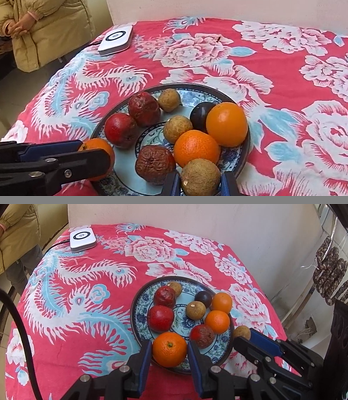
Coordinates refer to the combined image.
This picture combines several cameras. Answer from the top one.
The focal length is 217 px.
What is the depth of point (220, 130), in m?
0.16
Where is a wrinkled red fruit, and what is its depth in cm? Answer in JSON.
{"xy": [154, 164], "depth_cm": 14.9}
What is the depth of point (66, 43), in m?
0.67
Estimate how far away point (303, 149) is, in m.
0.18
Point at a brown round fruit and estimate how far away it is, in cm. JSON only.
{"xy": [200, 179], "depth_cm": 11.5}
